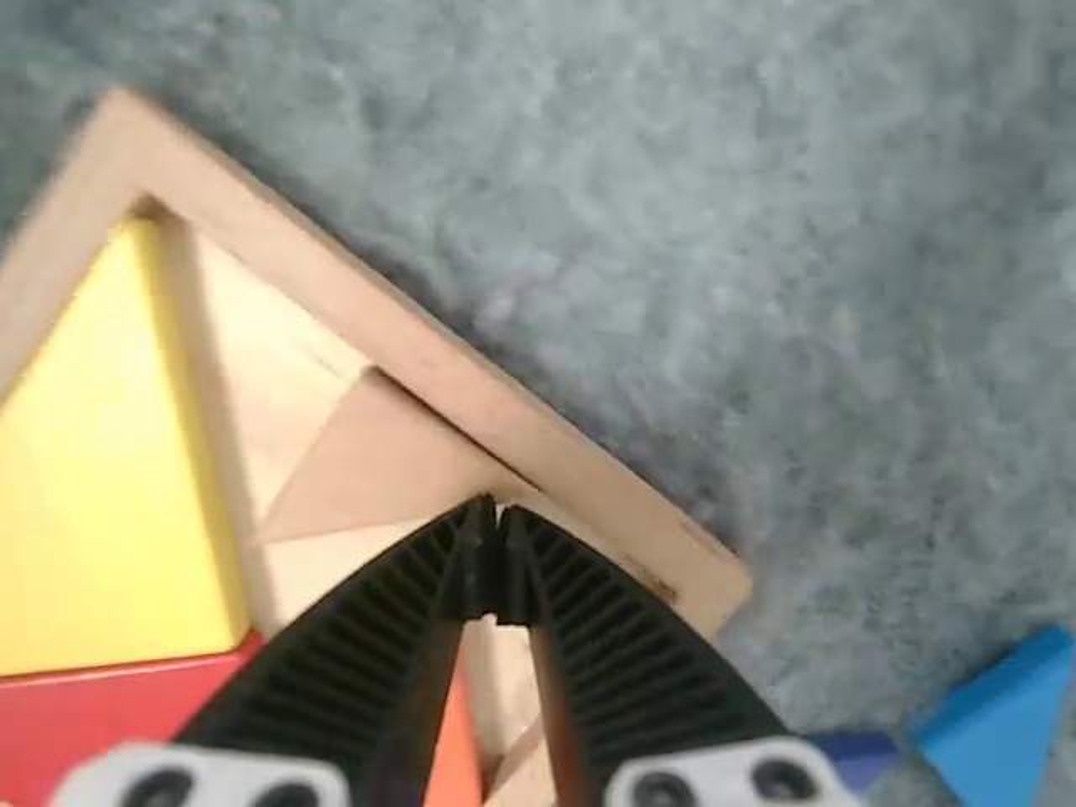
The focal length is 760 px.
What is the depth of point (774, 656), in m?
0.14
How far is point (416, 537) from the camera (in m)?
0.11
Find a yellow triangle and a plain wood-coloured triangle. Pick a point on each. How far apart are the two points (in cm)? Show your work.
Yellow triangle: at (101, 473), depth ≈ 11.8 cm
Plain wood-coloured triangle: at (362, 463), depth ≈ 12.5 cm
Gap across the image ≈ 3.8 cm
Depth gap = 12.5 - 11.8 = 0.7 cm
Distance = sqrt(gap across the image^2 + depth gap^2) = sqrt(3.8^2 + 0.7^2) = 3.9 cm
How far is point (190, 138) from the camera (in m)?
0.11
